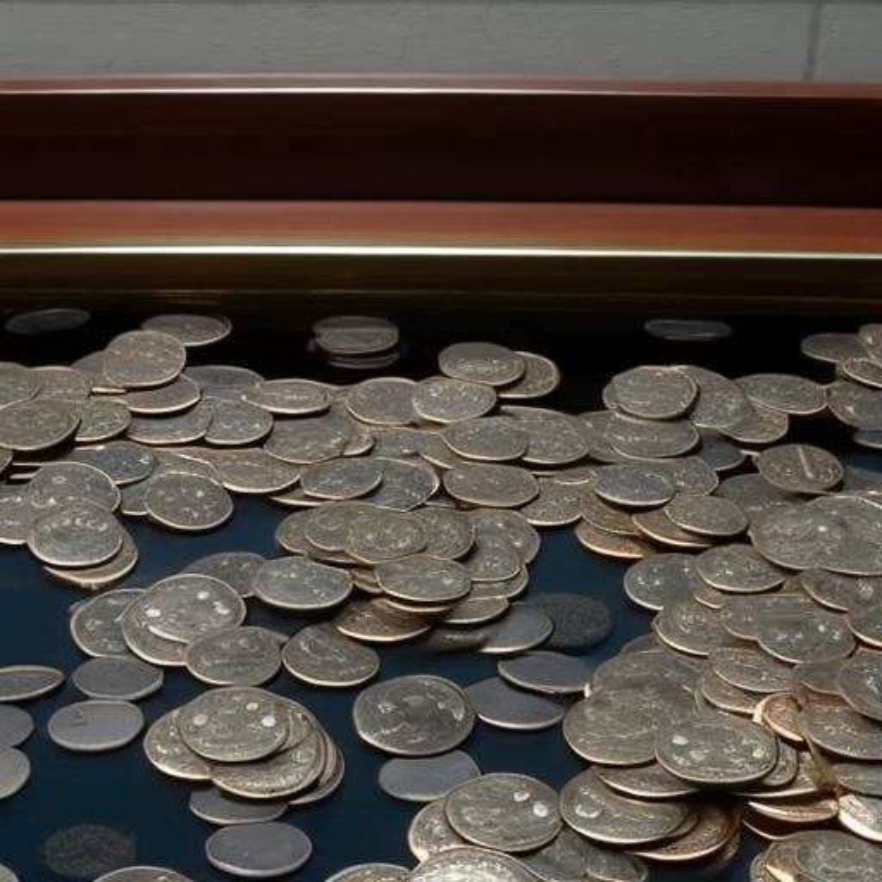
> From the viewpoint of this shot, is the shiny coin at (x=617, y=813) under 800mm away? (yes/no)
Yes.
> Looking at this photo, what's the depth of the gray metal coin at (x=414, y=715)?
533mm.
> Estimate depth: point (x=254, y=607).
570mm.
